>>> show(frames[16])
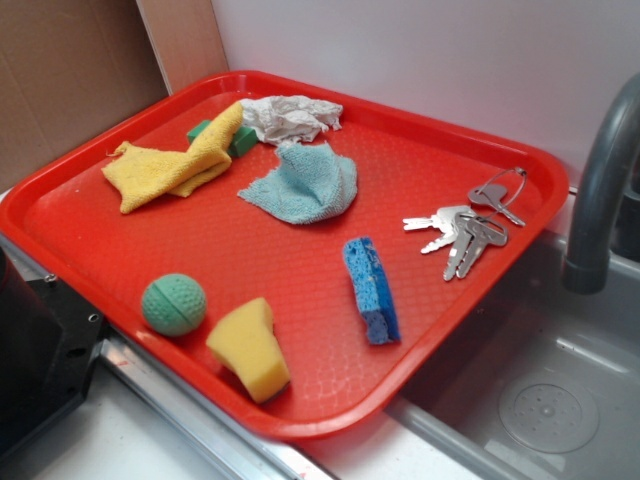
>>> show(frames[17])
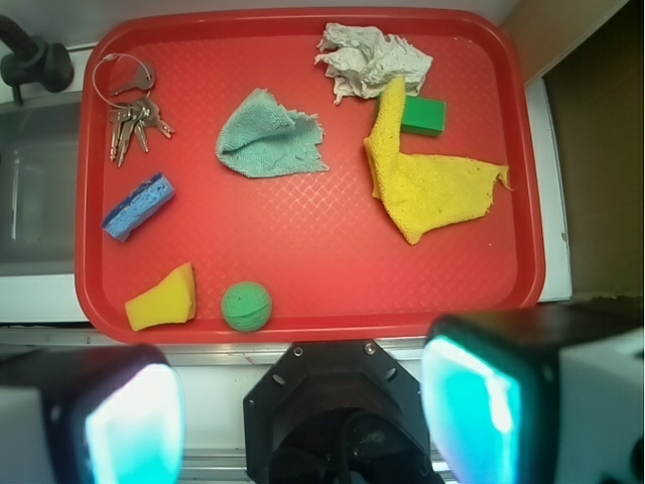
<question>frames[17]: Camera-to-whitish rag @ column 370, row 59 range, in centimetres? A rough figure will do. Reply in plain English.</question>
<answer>The photo places the whitish rag @ column 370, row 59 at a depth of 28 cm.</answer>
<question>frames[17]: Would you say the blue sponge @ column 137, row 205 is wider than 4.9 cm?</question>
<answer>no</answer>
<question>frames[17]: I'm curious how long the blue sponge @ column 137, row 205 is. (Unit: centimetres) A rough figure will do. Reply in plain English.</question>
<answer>At full length, the blue sponge @ column 137, row 205 measures close to 7 cm.</answer>
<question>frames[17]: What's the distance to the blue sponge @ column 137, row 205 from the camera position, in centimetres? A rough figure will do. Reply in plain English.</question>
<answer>Along the camera's viewing axis, the blue sponge @ column 137, row 205 is 28 cm out.</answer>
